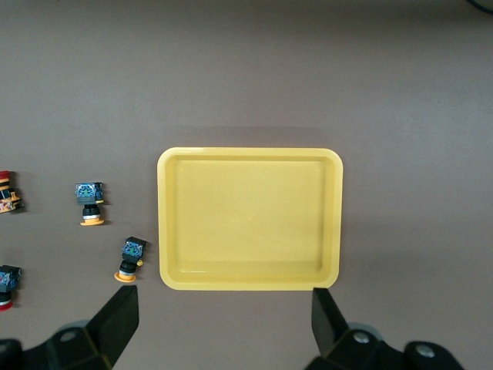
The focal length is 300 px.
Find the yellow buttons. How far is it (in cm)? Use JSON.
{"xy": [89, 203], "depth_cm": 53.9}
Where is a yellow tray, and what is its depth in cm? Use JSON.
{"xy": [250, 153], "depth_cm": 53.8}
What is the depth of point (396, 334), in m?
0.596
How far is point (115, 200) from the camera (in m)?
0.568
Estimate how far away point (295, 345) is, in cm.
59.7
